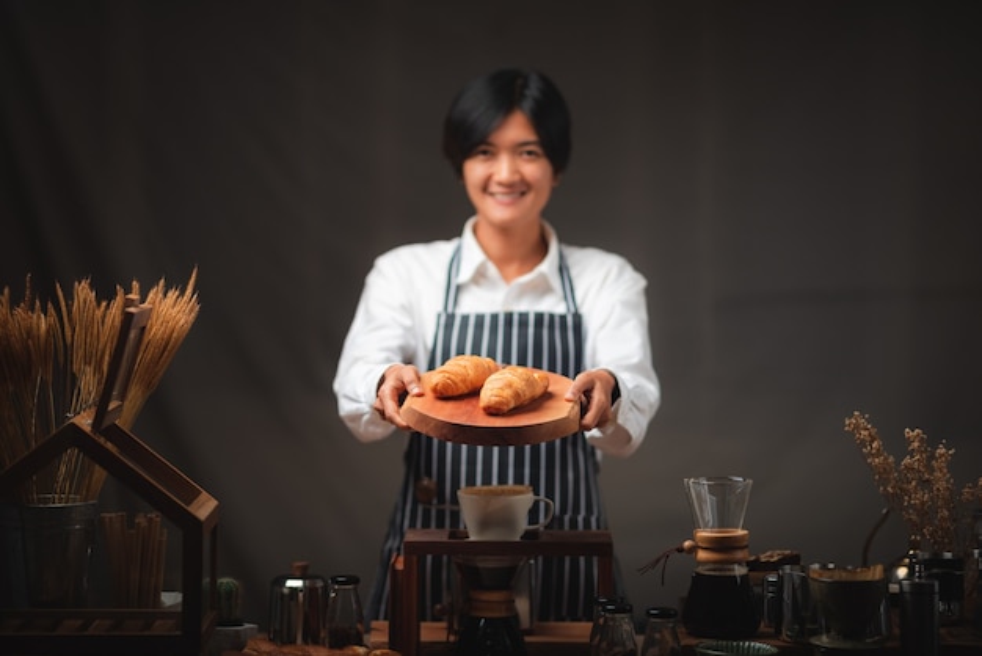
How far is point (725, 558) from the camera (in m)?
2.373
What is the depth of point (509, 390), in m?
2.537
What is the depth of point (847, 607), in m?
2.244
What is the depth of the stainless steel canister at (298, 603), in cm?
238.7
